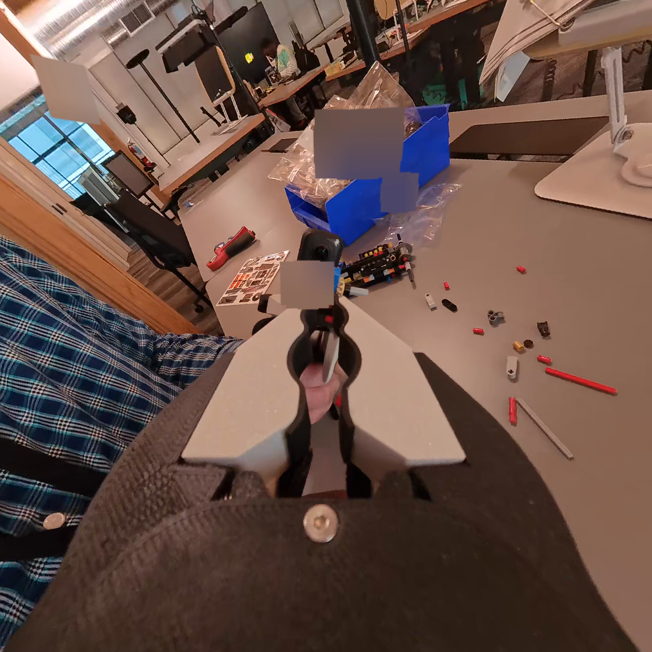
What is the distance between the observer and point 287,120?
451.6cm

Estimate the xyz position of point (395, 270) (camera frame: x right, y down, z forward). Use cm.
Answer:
(10.5, -8.7, 43.7)

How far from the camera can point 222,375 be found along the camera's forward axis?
0.280 ft

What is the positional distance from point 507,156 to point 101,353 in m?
0.688

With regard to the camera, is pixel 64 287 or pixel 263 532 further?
pixel 64 287

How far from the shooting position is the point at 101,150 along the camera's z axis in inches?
193.75

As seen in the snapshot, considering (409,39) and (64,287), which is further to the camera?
(409,39)

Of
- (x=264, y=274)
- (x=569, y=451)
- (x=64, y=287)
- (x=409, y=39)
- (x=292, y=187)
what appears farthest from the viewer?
(x=409, y=39)

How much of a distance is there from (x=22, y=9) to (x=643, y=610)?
7228mm

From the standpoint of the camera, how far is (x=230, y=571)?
44 mm

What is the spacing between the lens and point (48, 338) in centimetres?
25.8

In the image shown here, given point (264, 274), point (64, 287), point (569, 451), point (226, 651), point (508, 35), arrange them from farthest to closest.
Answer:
point (264, 274), point (508, 35), point (64, 287), point (569, 451), point (226, 651)

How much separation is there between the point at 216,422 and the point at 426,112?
67.0 centimetres

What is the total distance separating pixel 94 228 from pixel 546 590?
6.198 metres

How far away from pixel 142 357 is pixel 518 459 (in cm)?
43.7

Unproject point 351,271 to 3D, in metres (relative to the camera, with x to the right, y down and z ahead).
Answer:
(0.041, -0.091, 0.471)

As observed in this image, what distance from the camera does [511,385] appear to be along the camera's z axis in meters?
0.277

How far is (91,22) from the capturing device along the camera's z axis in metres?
4.502

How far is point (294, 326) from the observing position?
10.7 cm

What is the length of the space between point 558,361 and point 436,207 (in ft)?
1.095

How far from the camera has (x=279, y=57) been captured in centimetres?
417.3

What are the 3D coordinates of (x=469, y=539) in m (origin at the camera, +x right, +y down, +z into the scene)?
(0.024, 0.035, 0.048)
